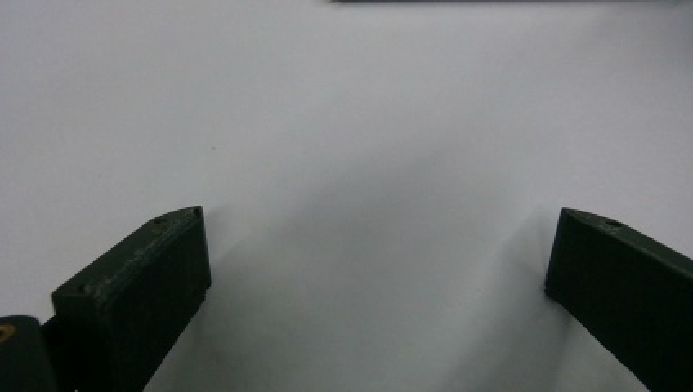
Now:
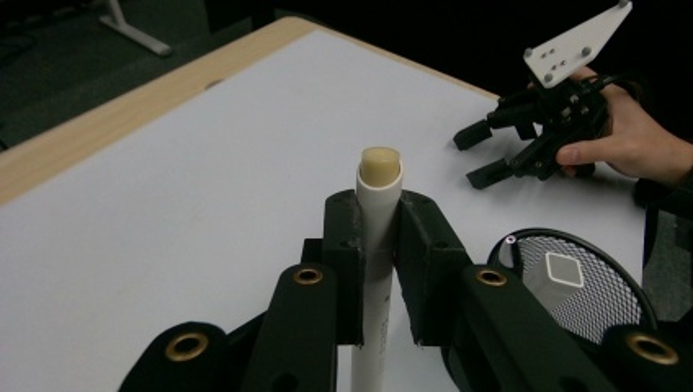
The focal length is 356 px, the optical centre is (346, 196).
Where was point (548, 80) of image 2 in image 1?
out of view
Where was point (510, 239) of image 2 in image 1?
out of view
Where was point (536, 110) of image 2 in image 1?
out of view
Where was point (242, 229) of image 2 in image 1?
out of view
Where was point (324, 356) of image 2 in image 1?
on the gripper
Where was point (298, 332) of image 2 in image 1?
on the gripper
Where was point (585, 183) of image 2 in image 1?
out of view
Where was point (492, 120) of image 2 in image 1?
out of view
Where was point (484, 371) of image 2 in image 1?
on the gripper
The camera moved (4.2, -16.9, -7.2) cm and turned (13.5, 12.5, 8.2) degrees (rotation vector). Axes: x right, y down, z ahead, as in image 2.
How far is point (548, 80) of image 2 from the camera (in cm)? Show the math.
Same point in image 1: out of view, so can't triangulate
Depth: about 30.4 cm
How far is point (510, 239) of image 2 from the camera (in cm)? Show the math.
Same point in image 1: out of view, so can't triangulate
Depth: about 21.5 cm
